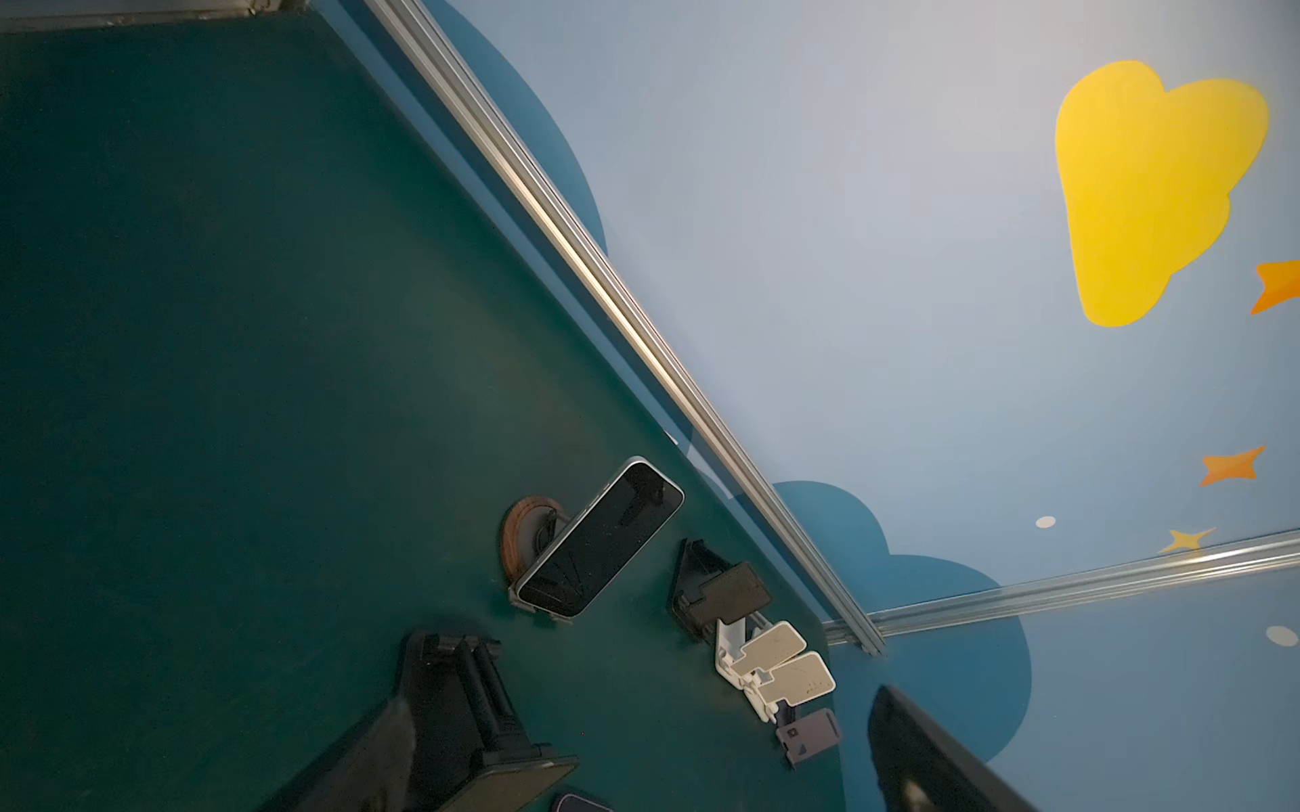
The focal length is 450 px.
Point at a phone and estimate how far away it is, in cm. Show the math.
Pixel: (599, 542)
Endpoints: (533, 610), (662, 472)
Size in the image = √((662 − 533)² + (610 − 472)²) = 189 px
Actual size ≈ 14.7 cm
Distance from the camera = focal length × actual size / size in the image = 450 × 14.7 / 189 = 35.0 cm
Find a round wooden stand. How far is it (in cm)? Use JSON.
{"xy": [525, 534], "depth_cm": 38.2}
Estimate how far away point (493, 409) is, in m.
0.413
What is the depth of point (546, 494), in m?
0.428
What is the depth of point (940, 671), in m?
0.776
